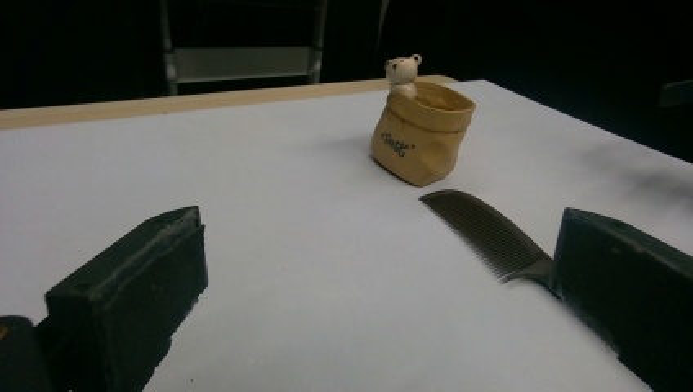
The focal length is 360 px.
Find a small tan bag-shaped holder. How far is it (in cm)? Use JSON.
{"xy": [422, 126], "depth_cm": 30.0}
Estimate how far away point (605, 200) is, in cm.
37.4
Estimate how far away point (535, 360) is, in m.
0.20
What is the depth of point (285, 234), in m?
0.25
